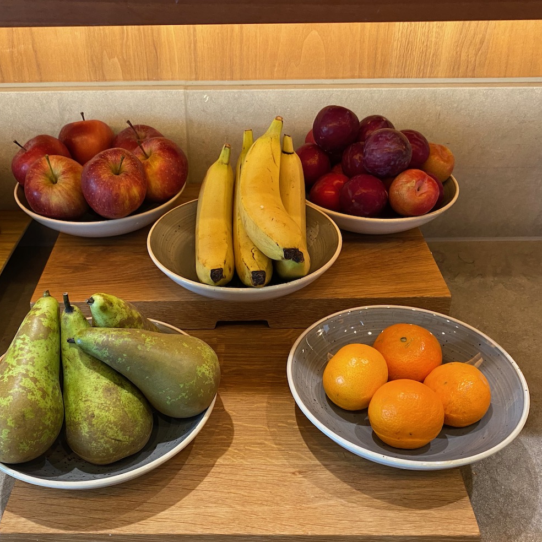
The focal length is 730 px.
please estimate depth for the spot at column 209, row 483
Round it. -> 69 centimetres
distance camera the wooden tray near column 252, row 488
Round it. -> 69 centimetres
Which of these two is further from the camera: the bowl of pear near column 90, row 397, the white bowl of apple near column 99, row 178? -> The white bowl of apple
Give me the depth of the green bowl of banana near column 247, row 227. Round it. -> 78 centimetres
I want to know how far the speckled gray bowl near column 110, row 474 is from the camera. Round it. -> 65 centimetres
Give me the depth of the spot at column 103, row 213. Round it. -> 87 centimetres
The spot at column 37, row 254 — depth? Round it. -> 113 centimetres
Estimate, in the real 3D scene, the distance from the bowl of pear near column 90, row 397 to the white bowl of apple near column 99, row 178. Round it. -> 31 centimetres
